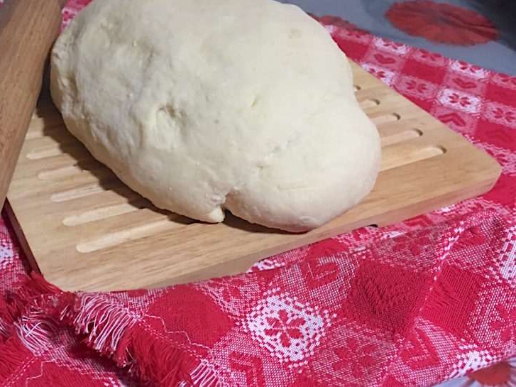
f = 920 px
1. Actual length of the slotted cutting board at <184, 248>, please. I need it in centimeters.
Approx. 33.2 centimeters
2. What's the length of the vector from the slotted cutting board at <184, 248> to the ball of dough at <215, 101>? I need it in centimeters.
Approx. 9.9 centimeters
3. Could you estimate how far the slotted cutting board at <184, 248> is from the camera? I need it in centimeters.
Approx. 60.4 centimeters
